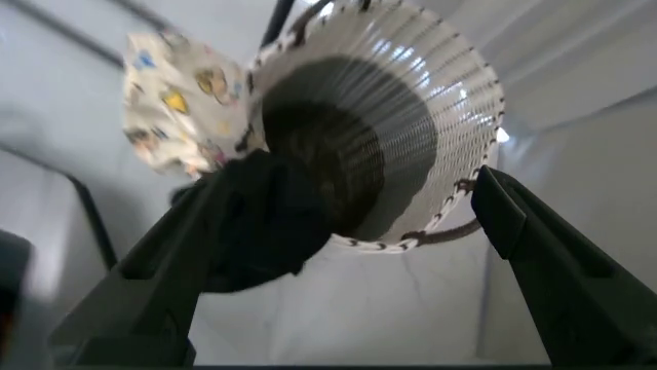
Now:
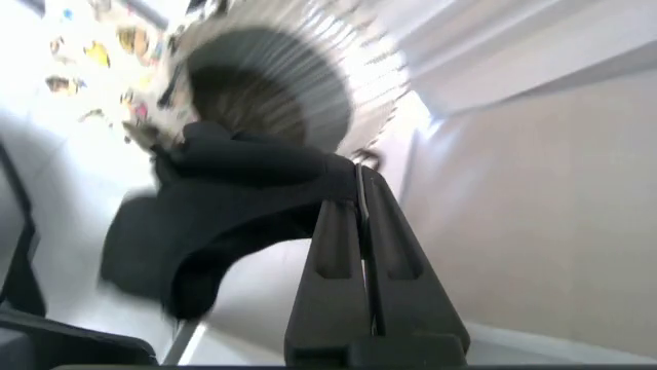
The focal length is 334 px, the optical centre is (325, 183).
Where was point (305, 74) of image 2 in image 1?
[383, 101]
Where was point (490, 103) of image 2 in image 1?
[594, 114]
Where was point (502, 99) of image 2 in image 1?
[611, 107]
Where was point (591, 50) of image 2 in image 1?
out of view
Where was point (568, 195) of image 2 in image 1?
out of view
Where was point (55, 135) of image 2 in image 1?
[130, 180]
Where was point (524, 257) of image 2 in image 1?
out of view
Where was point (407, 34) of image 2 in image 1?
[487, 45]
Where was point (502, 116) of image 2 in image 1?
[613, 128]
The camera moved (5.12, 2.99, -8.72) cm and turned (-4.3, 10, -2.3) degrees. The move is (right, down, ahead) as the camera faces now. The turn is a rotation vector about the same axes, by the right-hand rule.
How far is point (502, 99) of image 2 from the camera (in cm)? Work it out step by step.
Match in image 1: (611, 107)
Lens distortion: too large to triangulate
Depth by eye ≈ 119.1 cm
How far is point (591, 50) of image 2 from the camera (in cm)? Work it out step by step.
Match in image 1: out of view, so can't triangulate
Depth by eye ≈ 94.2 cm
